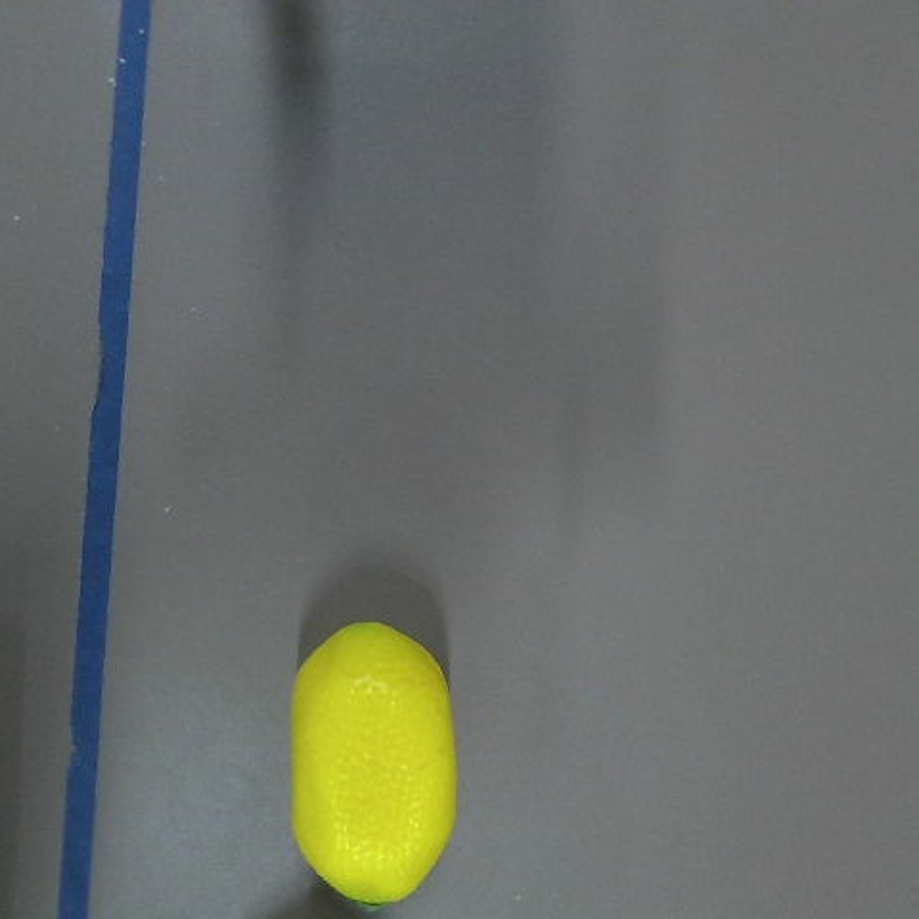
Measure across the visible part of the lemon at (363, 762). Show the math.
Actual size ≈ 4.9 cm
Opposite edges: (291, 762), (454, 762)
Size in the image = 454 − 291 = 163 px
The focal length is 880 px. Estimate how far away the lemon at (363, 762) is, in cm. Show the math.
Distance from the camera = focal length × actual size ÷ size in the image = 880 × 4.9 ÷ 163 = 26.5 cm
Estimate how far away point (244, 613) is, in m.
0.30
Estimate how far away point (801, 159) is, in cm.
31.5
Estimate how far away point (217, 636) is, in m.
0.30
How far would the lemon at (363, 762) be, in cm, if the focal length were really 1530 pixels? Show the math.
Distance from the camera = focal length × actual size ÷ size in the image = 1530 × 4.9 ÷ 163 = 46.0 cm
